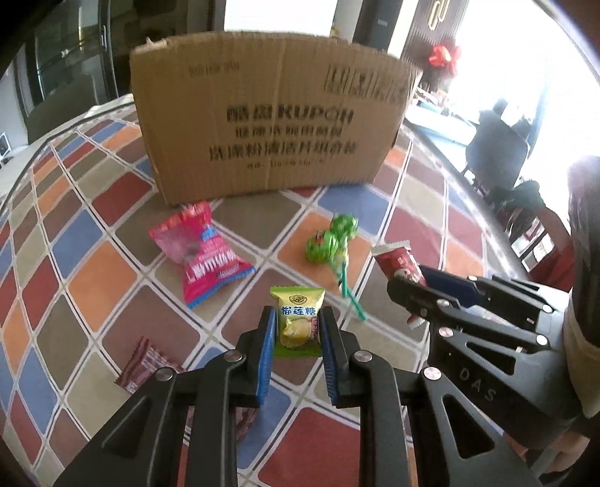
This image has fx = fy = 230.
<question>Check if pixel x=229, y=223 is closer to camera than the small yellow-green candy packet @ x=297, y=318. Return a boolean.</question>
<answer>False</answer>
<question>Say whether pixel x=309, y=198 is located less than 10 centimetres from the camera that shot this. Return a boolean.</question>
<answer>False</answer>
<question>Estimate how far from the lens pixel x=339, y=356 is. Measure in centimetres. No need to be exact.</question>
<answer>About 8 centimetres from the camera.</answer>
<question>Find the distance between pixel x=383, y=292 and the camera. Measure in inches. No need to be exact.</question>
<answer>About 7 inches.</answer>
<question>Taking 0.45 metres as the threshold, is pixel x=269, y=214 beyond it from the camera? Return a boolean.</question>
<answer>False</answer>
